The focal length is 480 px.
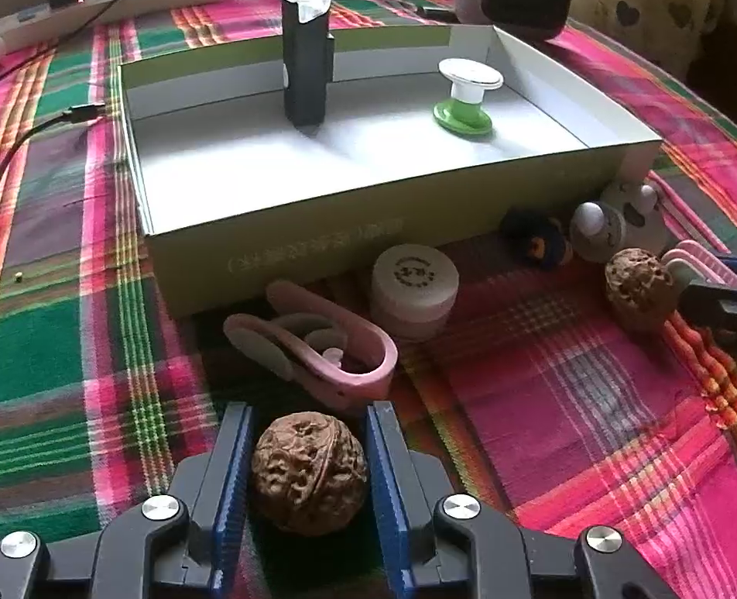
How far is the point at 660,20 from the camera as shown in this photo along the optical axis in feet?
2.24

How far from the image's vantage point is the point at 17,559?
0.178ft

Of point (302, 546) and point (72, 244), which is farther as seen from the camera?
point (72, 244)

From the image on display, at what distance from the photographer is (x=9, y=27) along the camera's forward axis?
0.30 metres

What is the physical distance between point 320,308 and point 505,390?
0.06 m

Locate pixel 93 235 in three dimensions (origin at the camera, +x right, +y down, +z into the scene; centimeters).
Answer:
(-11.0, -2.6, 16.7)

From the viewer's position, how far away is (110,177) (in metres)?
0.19

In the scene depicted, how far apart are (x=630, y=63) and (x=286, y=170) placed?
433mm

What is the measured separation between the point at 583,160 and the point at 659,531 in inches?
5.65

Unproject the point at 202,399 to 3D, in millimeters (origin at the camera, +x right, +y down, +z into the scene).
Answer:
(-48, 29, 131)

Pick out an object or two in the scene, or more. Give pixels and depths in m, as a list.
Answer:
- brown walnut [309, 483]: 0.099 m
- green-and-white spool [465, 98]: 0.230 m
- open box [386, 218]: 0.153 m
- white jar [415, 290]: 0.142 m
- dark bottle [305, 57]: 0.199 m

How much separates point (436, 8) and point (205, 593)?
0.47 m

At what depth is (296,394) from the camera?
0.14m

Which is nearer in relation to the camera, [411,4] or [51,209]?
[51,209]

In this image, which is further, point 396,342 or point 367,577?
point 396,342

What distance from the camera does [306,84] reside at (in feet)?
0.69

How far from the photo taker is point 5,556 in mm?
54

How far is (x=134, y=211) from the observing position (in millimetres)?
178
